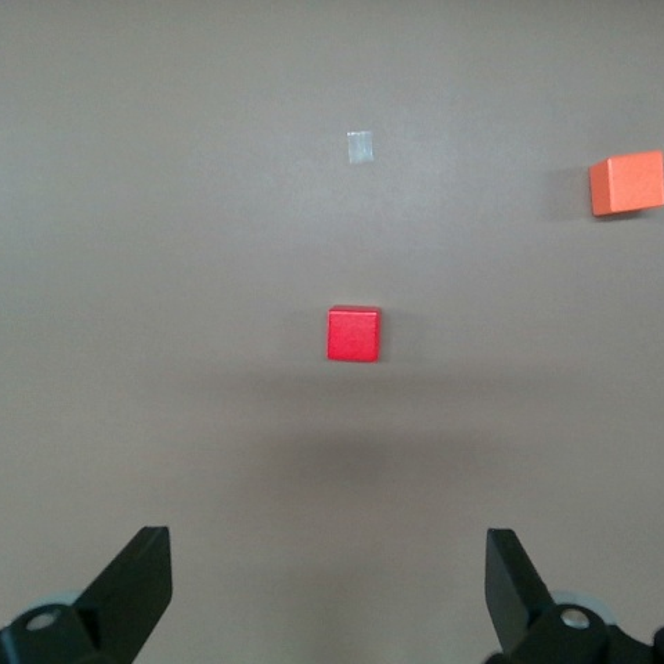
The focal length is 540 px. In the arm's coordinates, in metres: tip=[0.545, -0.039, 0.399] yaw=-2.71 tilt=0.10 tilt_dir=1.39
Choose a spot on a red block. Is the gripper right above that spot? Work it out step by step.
Red block: at (354, 325)
Where the gripper would land: (375, 338)
Error right in the picture ≈ -0.020 m
Error up in the picture ≈ 0.012 m
Picture right, in the arm's axes = (cos(yaw), sin(yaw)) = (cos(-2.71), sin(-2.71)) = (-0.908, -0.418)
Picture up, in the arm's axes = (-sin(yaw), cos(yaw)) = (0.418, -0.908)
Move = error right * picture right + error up * picture up = -0.020 * (-0.908, -0.418) + 0.012 * (0.418, -0.908) = (0.023, -0.003) m
New position = tip + move = (0.545, -0.039) + (0.023, -0.003) = (0.568, -0.042) m
Distance to move = sqrt(0.023^2 + (-0.003)^2) = 0.023 m
Lined up (within 0.02 m)? 0.023 >= 0.02, so no
